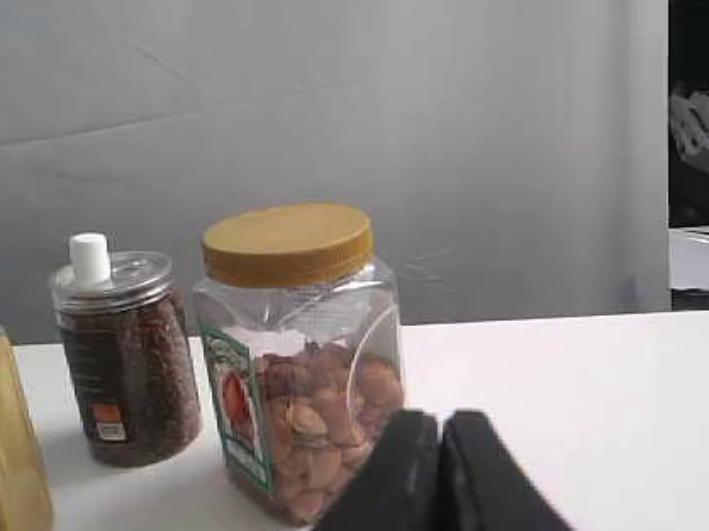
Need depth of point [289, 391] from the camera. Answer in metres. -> 0.456 metres
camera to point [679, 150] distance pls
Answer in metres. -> 1.571 metres
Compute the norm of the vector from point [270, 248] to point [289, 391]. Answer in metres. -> 0.078 metres
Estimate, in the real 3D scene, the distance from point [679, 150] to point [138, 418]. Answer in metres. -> 1.315 metres
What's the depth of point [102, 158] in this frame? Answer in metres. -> 0.949 metres
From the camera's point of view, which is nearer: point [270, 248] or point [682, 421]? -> point [270, 248]
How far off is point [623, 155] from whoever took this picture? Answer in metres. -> 0.883 metres
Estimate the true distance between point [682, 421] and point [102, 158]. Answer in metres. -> 0.678 metres
